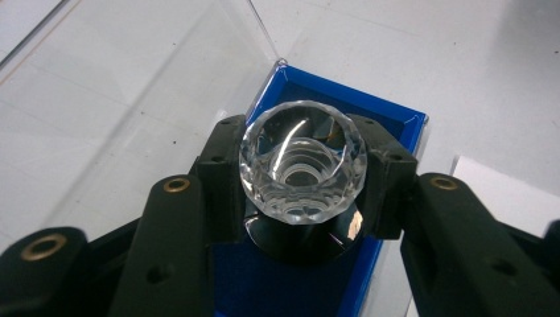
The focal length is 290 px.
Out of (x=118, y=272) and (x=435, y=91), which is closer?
(x=118, y=272)

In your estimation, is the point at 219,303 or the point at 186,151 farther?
the point at 186,151

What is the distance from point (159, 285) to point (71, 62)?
20.1cm

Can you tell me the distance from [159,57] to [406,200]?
17.3 centimetres

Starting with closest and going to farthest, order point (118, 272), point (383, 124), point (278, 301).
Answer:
point (118, 272)
point (278, 301)
point (383, 124)

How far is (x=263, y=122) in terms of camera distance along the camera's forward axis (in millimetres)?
99

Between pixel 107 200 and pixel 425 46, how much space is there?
0.684 ft

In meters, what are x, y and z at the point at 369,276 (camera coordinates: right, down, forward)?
(0.038, 0.050, 0.120)

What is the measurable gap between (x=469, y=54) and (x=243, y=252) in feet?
0.582

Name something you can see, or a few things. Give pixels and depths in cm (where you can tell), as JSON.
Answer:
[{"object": "clear faceted glass-like knob", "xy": [303, 161]}, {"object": "shallow blue ink tray", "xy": [396, 122], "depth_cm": 14.5}]

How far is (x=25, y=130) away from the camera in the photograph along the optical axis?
17.2 cm

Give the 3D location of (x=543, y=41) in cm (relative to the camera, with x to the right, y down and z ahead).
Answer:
(16.4, -7.2, 17.6)

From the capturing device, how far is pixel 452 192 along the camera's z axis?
0.074 m

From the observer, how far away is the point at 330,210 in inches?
3.56

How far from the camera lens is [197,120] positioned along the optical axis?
168mm

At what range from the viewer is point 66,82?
18.3 centimetres

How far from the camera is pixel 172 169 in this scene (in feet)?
0.517

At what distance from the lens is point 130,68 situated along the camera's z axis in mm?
185
